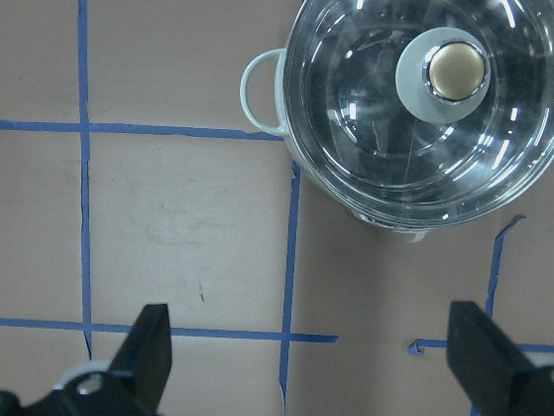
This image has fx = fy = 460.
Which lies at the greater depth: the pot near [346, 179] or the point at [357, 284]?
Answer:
The point at [357, 284].
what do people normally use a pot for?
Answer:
it's used for cooking food, like soups or stews.
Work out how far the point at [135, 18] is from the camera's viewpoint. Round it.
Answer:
It's roughly 49 centimeters from the lens.
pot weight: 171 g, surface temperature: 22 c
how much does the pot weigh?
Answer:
the pot weighs 171 g.
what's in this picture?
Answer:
a light-coloured pot with a clear glass lid sits on a surface marked with a grid of blue tape, with dark gripper fingers at the bottom edge.
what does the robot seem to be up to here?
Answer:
probably moving or handling cookware
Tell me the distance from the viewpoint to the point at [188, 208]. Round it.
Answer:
Its depth is about 53 centimeters.
